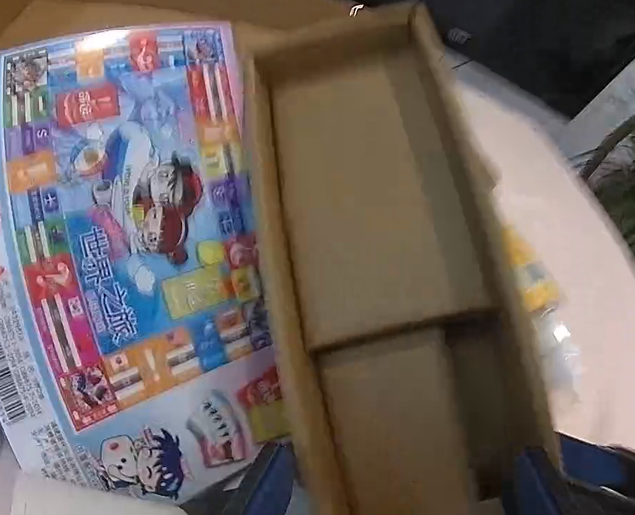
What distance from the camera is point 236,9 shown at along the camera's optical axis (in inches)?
18.67

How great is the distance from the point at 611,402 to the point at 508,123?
2.108 ft

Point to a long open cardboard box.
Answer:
(399, 299)

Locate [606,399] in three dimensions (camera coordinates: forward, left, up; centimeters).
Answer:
(40.7, -33.1, -15.8)

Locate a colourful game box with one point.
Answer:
(109, 255)

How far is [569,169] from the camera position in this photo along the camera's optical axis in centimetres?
88.5

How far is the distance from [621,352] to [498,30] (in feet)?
2.703

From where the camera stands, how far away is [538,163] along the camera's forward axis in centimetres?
78.4

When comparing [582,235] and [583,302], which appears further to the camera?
[582,235]

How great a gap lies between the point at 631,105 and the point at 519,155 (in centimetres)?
83.8

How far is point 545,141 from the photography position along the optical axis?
916mm

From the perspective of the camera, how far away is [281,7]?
1.596 feet

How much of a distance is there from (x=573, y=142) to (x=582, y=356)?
1.237 metres

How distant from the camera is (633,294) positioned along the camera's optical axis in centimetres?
63.7

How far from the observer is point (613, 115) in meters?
1.209

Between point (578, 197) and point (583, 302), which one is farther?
point (578, 197)

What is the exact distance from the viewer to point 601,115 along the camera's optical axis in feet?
4.051

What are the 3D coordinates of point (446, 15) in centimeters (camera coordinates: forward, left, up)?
(88.4, -26.7, 57.9)
